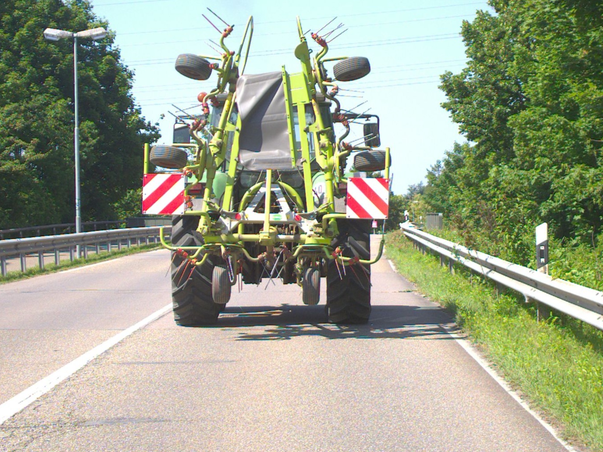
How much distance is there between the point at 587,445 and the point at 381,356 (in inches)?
215

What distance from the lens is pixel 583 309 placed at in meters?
13.7

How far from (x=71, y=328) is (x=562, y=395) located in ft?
29.0

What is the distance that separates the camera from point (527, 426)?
32.8 feet

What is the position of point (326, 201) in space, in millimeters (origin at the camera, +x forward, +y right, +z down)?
(15966, 263, -252)

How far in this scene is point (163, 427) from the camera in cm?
1006

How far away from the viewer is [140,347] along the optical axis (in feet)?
51.4

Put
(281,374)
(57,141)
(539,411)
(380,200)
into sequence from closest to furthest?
(539,411)
(281,374)
(380,200)
(57,141)

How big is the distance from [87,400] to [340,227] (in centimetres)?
748

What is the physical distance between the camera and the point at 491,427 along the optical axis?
9981 mm

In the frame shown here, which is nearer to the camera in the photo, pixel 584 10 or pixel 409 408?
pixel 409 408

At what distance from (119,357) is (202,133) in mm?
2594

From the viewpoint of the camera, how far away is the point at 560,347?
46.4 ft

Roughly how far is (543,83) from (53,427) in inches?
1402

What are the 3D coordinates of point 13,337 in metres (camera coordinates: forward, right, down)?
(16.92, -3.17, 1.22)

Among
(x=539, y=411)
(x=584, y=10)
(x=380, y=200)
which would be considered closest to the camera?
(x=539, y=411)

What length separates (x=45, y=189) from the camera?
192ft

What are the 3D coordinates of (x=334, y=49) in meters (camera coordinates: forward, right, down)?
(16.22, 0.35, -1.85)

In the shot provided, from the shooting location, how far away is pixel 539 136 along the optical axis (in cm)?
3889

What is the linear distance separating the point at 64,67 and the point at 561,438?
56003 mm

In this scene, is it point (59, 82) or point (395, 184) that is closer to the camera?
point (395, 184)

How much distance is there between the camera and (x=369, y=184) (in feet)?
49.7

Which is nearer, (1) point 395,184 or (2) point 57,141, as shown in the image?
(1) point 395,184
